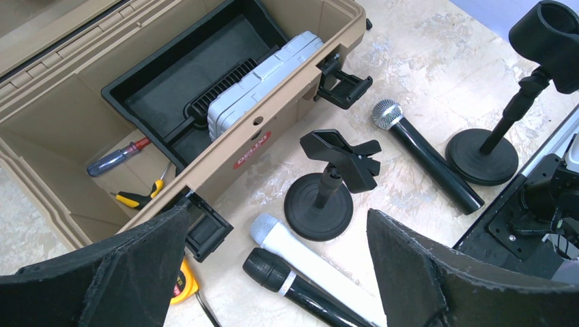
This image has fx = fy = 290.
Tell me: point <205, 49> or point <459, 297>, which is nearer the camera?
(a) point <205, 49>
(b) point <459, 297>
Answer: (b) point <459, 297>
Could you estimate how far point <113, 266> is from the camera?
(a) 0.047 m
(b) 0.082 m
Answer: (b) 0.082 m
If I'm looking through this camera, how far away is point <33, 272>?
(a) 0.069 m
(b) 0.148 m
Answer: (a) 0.069 m
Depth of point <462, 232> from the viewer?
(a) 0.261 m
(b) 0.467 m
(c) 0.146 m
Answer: (b) 0.467 m
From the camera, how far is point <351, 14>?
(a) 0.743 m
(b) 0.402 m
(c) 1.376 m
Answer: (b) 0.402 m
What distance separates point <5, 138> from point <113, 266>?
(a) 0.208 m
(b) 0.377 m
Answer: (b) 0.377 m
